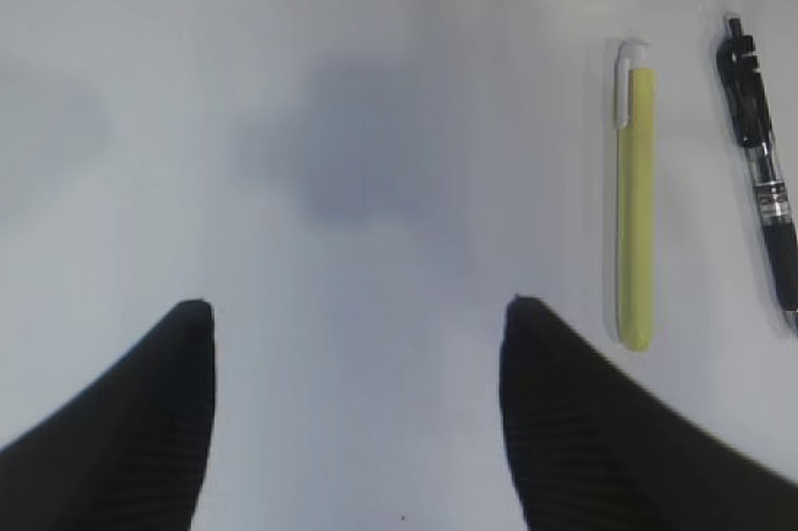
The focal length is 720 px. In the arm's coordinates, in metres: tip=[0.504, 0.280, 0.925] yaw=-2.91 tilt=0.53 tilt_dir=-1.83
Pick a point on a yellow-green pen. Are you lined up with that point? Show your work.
Yellow-green pen: pixel (635, 79)
Spot straight below the gripper: (245, 284)
Offset right in the picture ≈ 0.162 m
Offset up in the picture ≈ 0.085 m
Picture right, in the arm's axes = (cos(yaw), sin(yaw)) = (cos(-2.91), sin(-2.91)) = (-0.973, -0.230)
Picture up, in the arm's axes = (-sin(yaw), cos(yaw)) = (0.230, -0.973)
Move = offset right · picture right + offset up · picture up = 0.162 · (-0.973, -0.230) + 0.085 · (0.230, -0.973) = (-0.138, -0.120) m
Goal = tip + move = (0.504, 0.280) + (-0.138, -0.120) = (0.366, 0.160) m
Distance to move = √((-0.138)² + (-0.120)²) = 0.183 m
Lined up (within 0.02 m)? 0.183 ≥ 0.02, so no
